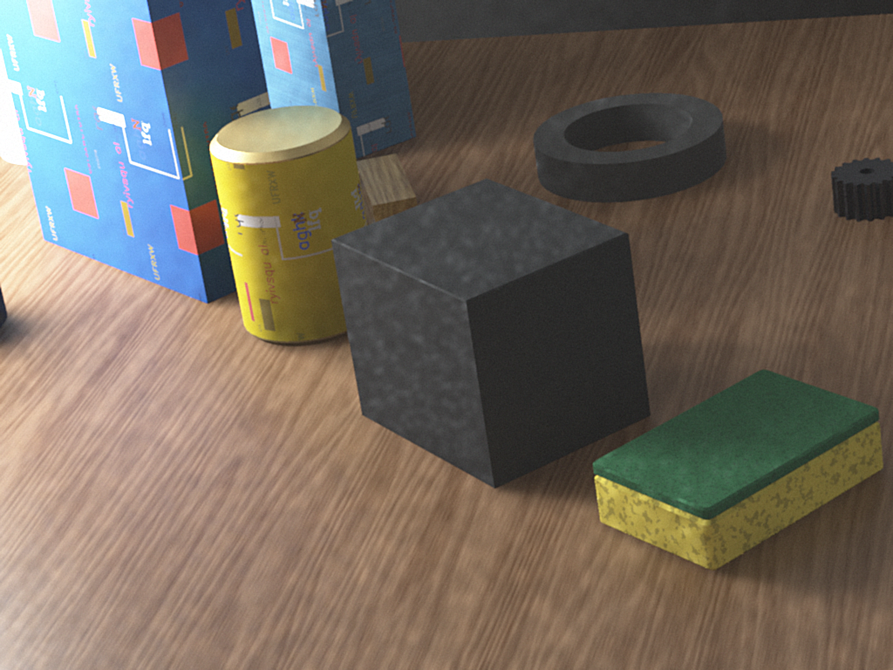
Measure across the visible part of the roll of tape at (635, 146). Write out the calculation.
Real span ~ 11.0 cm
Edge pixels: (536, 158), (724, 137)
Apparent span = sqrt((724 - 536)**2 + (158 - 137)**2) = 189 px
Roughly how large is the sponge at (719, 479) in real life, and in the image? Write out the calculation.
Real span ~ 12.0 cm
Edge pixels: (624, 532), (860, 402)
Apparent span = sqrt((860 - 624)**2 + (532 - 402)**2) = 269 px
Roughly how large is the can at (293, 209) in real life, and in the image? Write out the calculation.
Real span ~ 12.6 cm
Edge pixels: (275, 109), (317, 343)
Apparent span = sqrt((317 - 275)**2 + (343 - 109)**2) = 238 px
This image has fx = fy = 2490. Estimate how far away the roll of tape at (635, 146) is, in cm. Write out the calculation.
Depth = focal length * real span / apparent span = 2490 * 11.0 / 189 = 144.9 cm
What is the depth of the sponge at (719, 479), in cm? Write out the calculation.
Depth = focal length * real span / apparent span = 2490 * 12.0 / 269 = 111.1 cm
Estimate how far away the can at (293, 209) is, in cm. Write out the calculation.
Depth = focal length * real span / apparent span = 2490 * 12.6 / 238 = 131.8 cm
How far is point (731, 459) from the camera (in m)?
1.067
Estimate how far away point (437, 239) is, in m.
1.165
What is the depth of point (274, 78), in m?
1.590
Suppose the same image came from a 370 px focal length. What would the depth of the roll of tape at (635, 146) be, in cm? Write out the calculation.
Depth = focal length * real span / apparent span = 370 * 11.0 / 189 = 21.5 cm
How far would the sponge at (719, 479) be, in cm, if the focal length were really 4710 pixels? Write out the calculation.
Depth = focal length * real span / apparent span = 4710 * 12.0 / 269 = 210.1 cm
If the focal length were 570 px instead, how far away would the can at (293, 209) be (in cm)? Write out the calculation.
Depth = focal length * real span / apparent span = 570 * 12.6 / 238 = 30.2 cm
